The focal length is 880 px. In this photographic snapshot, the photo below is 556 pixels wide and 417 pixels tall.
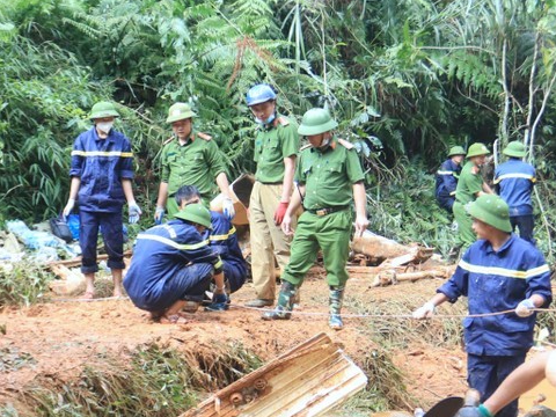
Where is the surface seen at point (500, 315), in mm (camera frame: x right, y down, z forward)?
(1380, 665, 5387)

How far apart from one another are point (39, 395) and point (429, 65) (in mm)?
9977

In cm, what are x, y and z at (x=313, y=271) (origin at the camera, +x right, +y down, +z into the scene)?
(44, 80, 1105)

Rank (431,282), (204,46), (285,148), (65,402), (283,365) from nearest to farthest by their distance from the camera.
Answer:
(65,402) < (283,365) < (285,148) < (431,282) < (204,46)

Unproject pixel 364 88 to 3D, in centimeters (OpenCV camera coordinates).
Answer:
(131, -178, 1351)

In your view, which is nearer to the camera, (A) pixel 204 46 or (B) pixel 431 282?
(B) pixel 431 282

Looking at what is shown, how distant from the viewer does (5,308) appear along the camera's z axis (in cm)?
781

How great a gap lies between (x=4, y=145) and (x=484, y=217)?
7.54 meters

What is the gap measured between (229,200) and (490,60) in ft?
23.8

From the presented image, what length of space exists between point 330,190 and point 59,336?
272 centimetres

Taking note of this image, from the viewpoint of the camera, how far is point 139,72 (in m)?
12.9

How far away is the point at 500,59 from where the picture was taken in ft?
45.5

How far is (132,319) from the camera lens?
24.6 feet

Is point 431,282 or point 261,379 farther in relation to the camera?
point 431,282

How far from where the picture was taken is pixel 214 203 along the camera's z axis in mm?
8361

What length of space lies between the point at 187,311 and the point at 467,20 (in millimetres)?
7861

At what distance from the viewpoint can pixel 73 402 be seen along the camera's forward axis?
566 centimetres

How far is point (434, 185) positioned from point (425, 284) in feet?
12.2

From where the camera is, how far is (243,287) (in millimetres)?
9989

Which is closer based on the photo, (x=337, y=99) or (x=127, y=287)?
(x=127, y=287)

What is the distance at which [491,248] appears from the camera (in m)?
5.59

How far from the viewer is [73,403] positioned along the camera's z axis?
565 cm

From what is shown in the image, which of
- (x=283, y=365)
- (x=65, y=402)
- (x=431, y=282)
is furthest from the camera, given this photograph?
(x=431, y=282)
